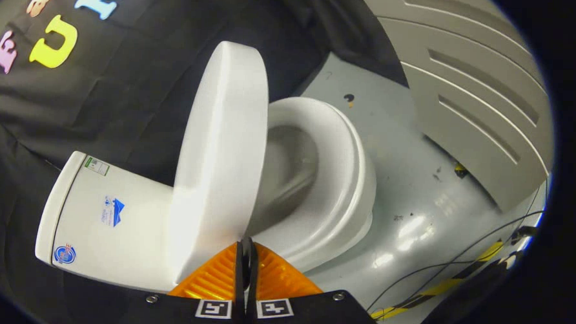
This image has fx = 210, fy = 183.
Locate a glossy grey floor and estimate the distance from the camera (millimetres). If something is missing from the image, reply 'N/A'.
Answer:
410,187, 521 mm
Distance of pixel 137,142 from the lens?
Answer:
877 mm
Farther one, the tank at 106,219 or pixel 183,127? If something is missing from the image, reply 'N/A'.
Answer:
pixel 183,127
